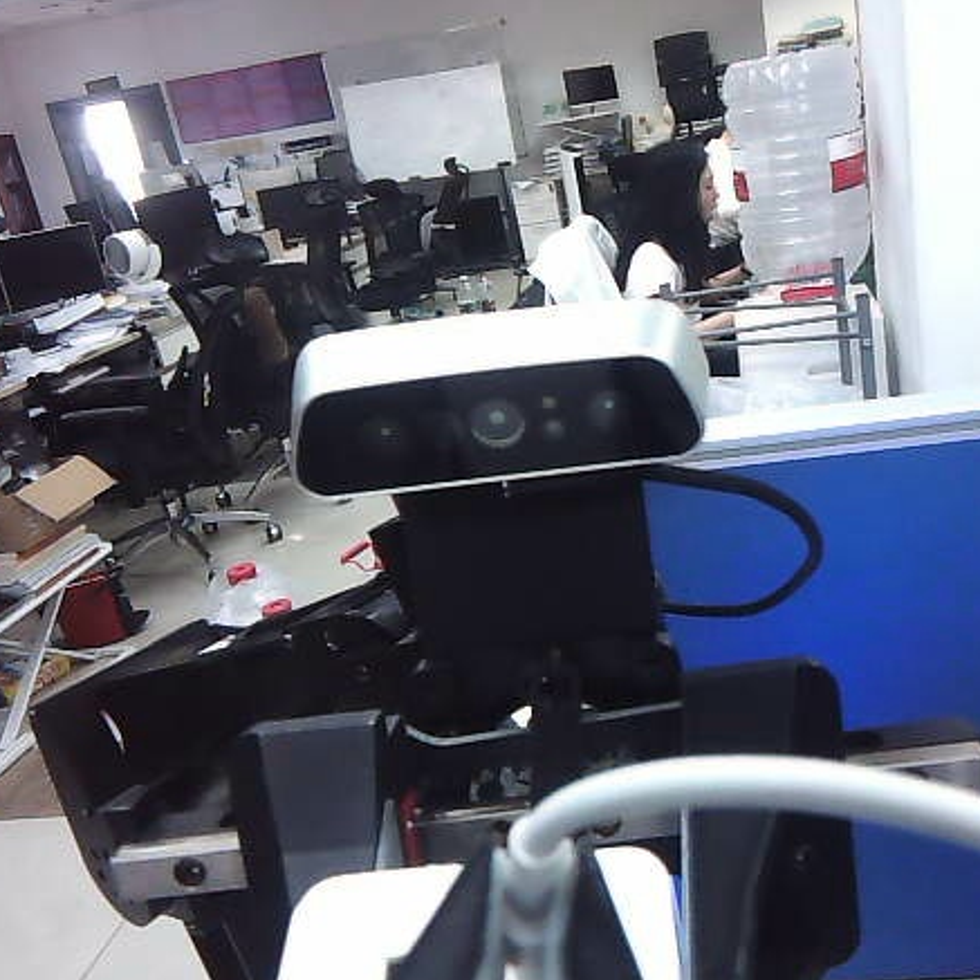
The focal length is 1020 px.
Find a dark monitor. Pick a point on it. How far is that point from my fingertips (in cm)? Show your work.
Where the fingertips would meet: pixel (532, 855), depth ≈ 9.6 cm
Dark monitor: pixel (48, 265), depth ≈ 386.3 cm
Ahead = object depth - fingertip depth = 386.3 - 9.6 = 376.7 cm
Right of the fingertips ≈ -217.3 cm
Down from the fingertips ≈ -76.4 cm
Distance = √(ahead² + right² + down²) = √(376.7² + (-217.3)² + (-76.4)²) = 441.5 cm
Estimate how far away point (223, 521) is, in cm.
347.6
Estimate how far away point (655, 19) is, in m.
5.973
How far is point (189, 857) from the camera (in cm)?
20.9
